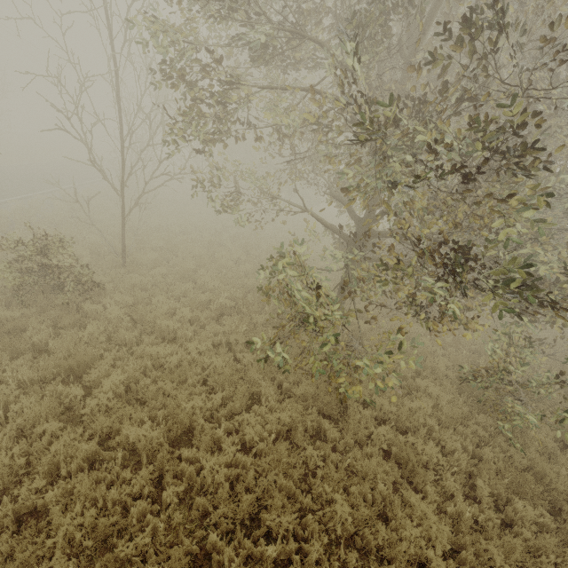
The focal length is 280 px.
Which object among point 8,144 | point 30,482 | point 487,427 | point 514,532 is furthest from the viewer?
point 8,144

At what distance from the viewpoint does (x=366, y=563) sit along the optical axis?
4285 millimetres

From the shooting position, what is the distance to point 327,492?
481 cm

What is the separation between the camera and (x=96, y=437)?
5.40 m

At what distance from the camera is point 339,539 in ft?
15.2

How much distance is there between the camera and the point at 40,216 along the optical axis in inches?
592

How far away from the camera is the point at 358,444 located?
20.7ft

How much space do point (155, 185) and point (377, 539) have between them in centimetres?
2937

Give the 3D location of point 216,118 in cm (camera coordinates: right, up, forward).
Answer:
(-162, 401, 688)

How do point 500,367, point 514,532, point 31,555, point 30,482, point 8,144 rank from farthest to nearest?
point 8,144 → point 500,367 → point 514,532 → point 30,482 → point 31,555

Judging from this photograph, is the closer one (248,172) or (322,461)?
(322,461)

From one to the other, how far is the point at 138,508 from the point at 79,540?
739 mm

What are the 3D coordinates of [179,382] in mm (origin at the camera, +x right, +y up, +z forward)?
(-2520, -2370, 6863)

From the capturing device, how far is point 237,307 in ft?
32.6

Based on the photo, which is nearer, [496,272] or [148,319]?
[496,272]

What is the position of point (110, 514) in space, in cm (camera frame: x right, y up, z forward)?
(-269, -357, 441)

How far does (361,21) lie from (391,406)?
8.10m

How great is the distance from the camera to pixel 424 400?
24.2ft

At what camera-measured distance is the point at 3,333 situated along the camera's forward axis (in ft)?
22.8

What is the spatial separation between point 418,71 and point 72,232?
47.9 feet
